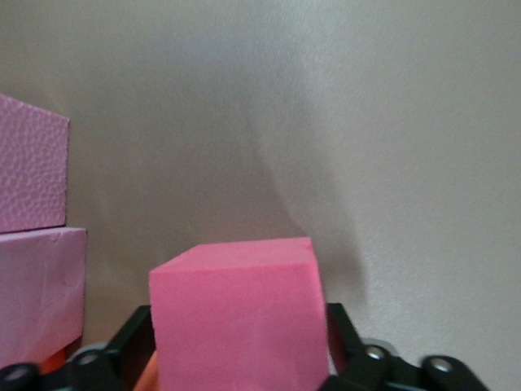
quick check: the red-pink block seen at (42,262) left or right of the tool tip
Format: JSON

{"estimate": "left"}

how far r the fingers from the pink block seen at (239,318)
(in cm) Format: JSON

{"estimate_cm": 6.5}

